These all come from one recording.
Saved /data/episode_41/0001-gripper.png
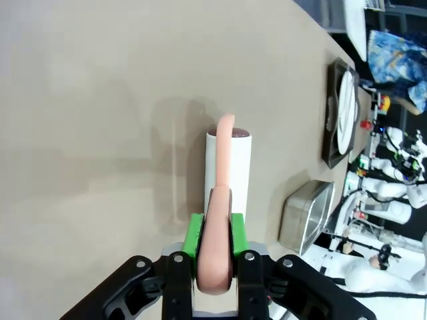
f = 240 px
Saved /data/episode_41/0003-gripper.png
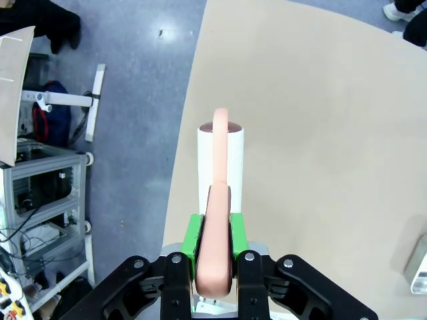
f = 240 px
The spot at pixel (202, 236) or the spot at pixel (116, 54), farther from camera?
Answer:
the spot at pixel (116, 54)
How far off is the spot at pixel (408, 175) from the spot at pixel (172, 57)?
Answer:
about 119.5 cm
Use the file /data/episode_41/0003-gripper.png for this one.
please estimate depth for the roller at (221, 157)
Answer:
about 19.6 cm
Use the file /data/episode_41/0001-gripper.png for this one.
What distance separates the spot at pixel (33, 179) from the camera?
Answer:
about 13.0 cm
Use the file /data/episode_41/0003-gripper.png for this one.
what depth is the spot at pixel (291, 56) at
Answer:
about 36.8 cm
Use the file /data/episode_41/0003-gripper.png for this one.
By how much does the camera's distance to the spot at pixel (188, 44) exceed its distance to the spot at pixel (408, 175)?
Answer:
about 83.5 cm
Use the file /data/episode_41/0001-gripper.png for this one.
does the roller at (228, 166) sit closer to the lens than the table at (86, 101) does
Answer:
no
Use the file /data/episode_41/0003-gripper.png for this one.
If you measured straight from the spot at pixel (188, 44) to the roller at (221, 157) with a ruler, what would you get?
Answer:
about 117.8 cm
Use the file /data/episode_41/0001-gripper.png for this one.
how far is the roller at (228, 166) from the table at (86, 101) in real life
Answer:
about 11.8 cm
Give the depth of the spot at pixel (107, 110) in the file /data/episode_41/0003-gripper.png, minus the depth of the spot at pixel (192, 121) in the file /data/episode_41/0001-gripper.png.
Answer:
109.1 cm
